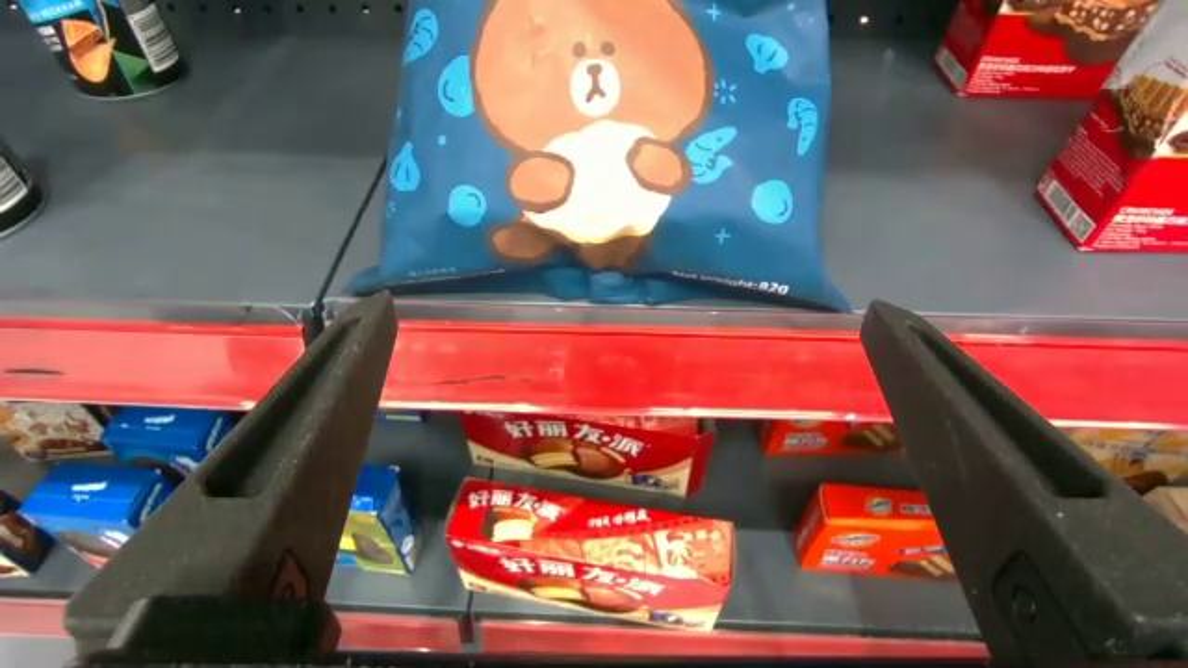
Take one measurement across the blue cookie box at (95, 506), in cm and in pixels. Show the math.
Real size ≈ 5.7 cm
Endpoints: (91, 532), (102, 464)
Apparent size = sqrt((102 - 91)^2 + (532 - 464)^2) = 69 px
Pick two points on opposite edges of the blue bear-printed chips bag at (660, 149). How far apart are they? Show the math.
Real size ≈ 16.7 cm
Endpoints: (393, 141), (823, 154)
Apparent size = sqrt((823 - 393)^2 + (154 - 141)^2) = 430 px
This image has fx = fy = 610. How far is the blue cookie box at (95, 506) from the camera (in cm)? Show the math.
Depth = focal length * real size / apparent size = 610 * 5.7 / 69 = 50.4 cm
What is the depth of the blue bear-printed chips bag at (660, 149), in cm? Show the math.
Depth = focal length * real size / apparent size = 610 * 16.7 / 430 = 23.7 cm
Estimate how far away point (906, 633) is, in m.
0.568
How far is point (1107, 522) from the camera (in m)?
0.071
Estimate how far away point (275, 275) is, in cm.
28.2
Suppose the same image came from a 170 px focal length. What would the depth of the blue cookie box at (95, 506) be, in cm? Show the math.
Depth = focal length * real size / apparent size = 170 * 5.7 / 69 = 14.0 cm
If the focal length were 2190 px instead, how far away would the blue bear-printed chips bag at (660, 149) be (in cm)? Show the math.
Depth = focal length * real size / apparent size = 2190 * 16.7 / 430 = 85.1 cm
